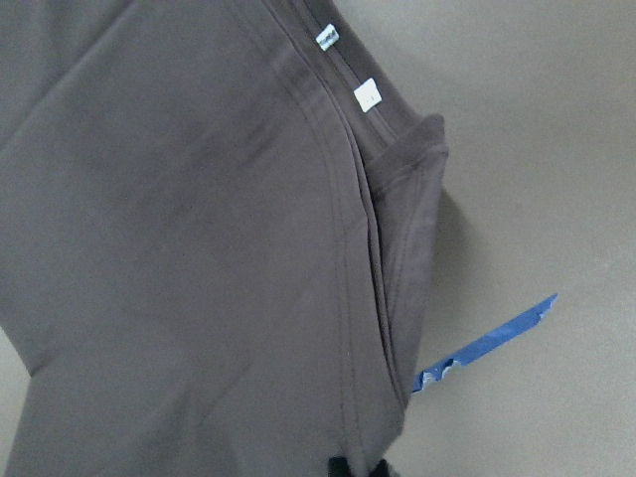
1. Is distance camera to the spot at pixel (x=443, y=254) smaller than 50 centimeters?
Yes
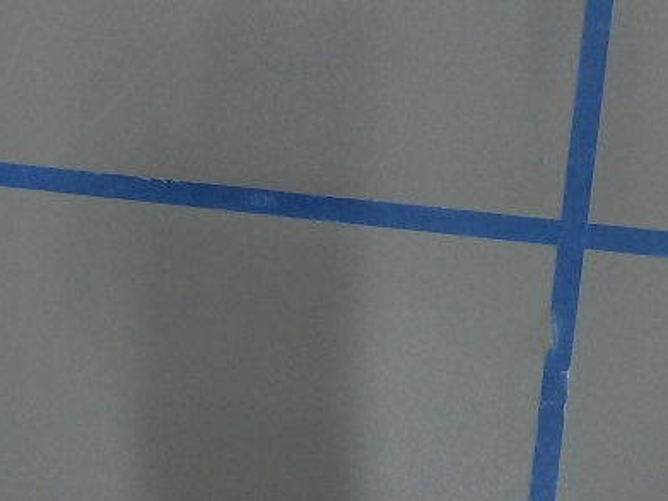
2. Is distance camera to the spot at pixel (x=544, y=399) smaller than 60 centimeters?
Yes
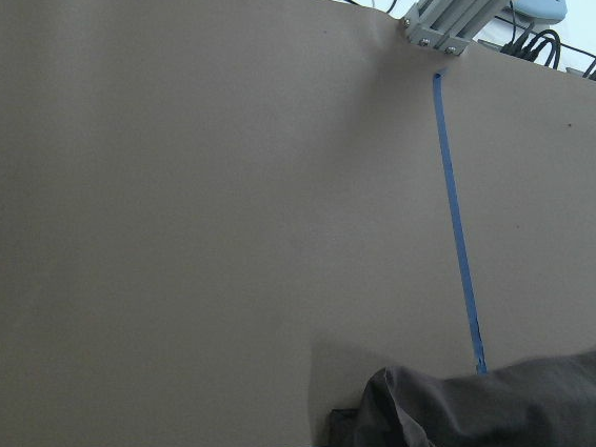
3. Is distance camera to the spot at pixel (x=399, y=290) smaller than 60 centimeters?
Yes
